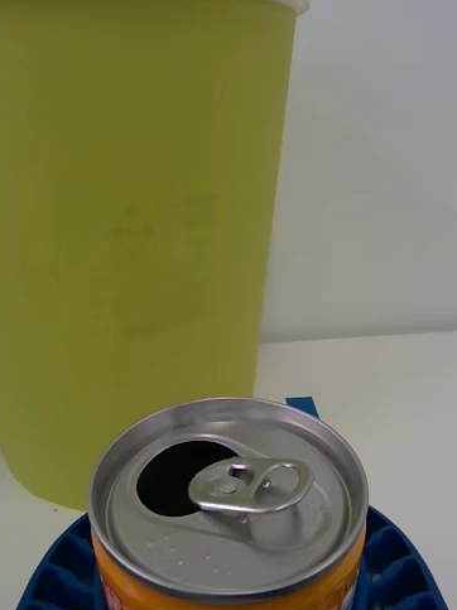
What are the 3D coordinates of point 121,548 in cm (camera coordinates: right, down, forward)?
(-1.8, 4.1, 8.1)

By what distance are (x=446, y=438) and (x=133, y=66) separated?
269mm

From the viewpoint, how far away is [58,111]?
0.161 metres

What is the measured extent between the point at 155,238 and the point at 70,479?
0.135 m

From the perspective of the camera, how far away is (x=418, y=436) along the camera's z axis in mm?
304

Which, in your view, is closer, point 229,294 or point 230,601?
point 230,601

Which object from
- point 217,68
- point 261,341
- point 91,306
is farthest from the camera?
point 261,341

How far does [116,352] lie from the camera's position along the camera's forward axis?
0.209 m

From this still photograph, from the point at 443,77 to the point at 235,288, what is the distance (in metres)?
0.244

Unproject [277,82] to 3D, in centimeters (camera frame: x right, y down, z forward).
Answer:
(1.9, -8.9, 20.5)

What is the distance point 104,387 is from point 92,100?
115 mm

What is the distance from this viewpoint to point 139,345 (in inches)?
8.29

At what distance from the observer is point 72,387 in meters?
0.214

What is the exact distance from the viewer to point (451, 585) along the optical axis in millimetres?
209

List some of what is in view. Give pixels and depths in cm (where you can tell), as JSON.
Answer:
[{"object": "orange can", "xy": [232, 532]}, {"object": "light green bin", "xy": [106, 229], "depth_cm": 18.3}]

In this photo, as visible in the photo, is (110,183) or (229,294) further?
(229,294)

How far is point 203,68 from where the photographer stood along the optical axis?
0.171 meters

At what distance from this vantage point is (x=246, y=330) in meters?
0.253
